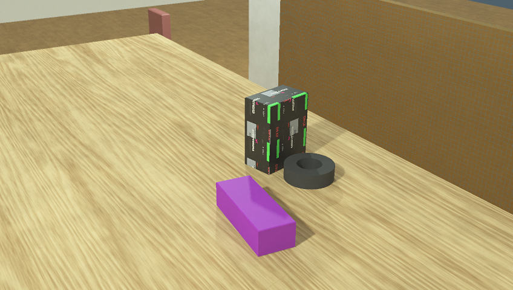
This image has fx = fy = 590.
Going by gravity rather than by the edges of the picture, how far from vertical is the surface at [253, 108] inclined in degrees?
0

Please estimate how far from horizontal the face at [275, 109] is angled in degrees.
90

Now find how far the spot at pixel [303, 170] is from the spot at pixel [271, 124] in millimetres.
68

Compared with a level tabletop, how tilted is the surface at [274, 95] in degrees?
0

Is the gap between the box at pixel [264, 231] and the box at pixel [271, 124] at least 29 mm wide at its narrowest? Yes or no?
yes

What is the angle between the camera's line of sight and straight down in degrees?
65

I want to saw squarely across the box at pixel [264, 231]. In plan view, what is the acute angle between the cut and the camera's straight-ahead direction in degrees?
65

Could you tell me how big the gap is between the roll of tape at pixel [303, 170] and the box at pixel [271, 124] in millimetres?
7

